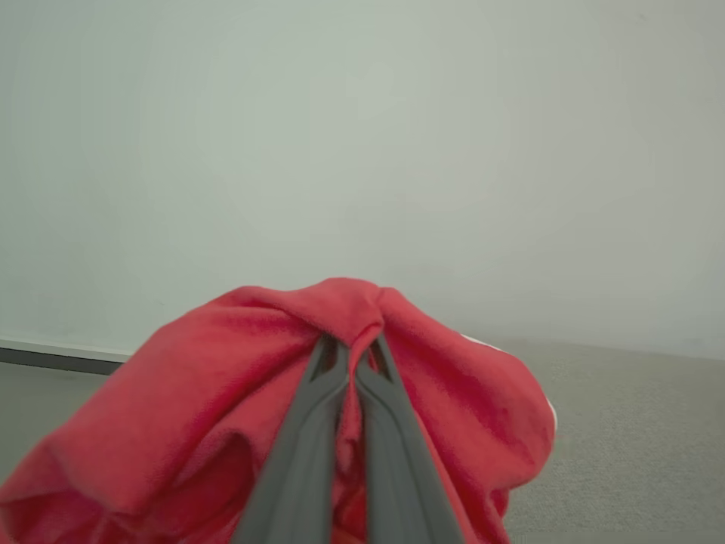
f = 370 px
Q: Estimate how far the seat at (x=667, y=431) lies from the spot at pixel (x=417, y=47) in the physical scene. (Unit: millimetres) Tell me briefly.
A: roughly 623 mm
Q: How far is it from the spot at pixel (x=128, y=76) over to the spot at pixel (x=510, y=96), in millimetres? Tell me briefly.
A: About 631 mm.
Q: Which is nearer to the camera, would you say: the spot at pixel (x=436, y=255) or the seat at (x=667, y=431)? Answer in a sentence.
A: Pretty sure it's the seat at (x=667, y=431).
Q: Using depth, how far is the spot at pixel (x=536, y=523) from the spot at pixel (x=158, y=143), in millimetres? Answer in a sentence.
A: I get 735 mm.
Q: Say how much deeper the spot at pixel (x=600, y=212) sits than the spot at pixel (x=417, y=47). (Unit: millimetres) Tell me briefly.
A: Around 106 mm, I think.
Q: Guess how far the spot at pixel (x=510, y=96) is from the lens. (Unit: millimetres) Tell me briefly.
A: Depth: 647 mm.
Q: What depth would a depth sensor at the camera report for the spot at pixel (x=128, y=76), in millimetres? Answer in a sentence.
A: The camera is 603 mm from the spot at pixel (x=128, y=76).
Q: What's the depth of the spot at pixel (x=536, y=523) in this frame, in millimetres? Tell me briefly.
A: Looks like 244 mm.
